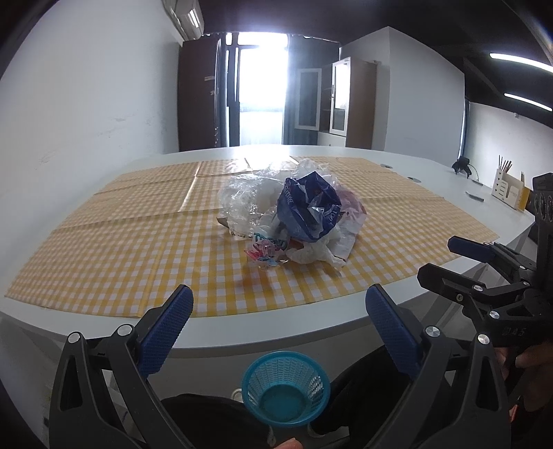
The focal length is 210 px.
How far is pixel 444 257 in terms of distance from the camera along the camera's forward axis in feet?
0.951

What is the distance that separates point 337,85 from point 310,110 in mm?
731

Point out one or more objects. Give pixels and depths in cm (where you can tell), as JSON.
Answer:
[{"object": "pen holder", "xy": [508, 190]}, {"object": "yellow checked cloth", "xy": [138, 255], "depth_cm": 27.7}]

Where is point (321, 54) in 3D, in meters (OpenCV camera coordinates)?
(0.702, -2.920, 2.608)

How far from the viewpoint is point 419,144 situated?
7.599 ft

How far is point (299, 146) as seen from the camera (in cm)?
118.5

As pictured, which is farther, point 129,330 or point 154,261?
point 154,261

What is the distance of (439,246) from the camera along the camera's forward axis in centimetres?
31.9

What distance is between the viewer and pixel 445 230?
373mm

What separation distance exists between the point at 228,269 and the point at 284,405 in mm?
747

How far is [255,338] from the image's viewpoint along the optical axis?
182 millimetres

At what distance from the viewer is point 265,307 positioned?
0.217m

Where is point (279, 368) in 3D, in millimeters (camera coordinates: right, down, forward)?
(2, 499, 640)

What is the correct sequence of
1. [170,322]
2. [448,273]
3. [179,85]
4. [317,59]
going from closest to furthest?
1. [170,322]
2. [448,273]
3. [179,85]
4. [317,59]

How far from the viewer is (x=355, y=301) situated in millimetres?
224

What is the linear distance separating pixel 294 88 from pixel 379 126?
5.185ft

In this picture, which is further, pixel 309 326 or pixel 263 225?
pixel 263 225

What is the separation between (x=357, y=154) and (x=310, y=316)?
110.8cm
